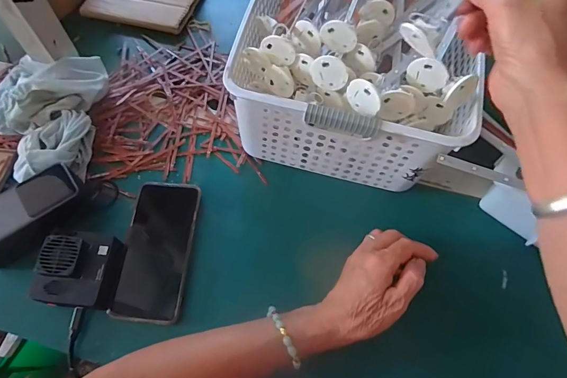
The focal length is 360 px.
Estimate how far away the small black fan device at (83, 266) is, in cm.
39.0
